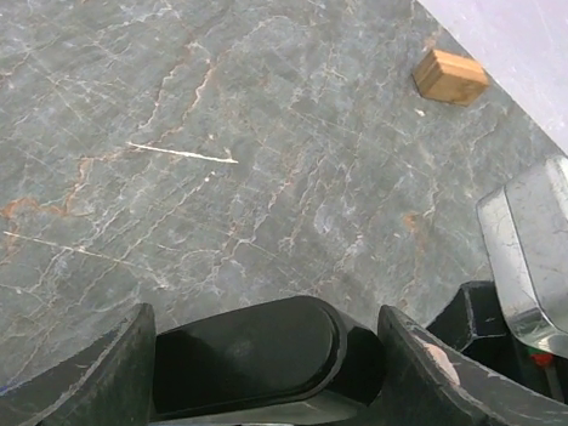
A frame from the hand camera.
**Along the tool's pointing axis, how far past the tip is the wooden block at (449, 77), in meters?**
0.322 meters or so.

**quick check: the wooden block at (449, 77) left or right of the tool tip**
Confirmed: right.

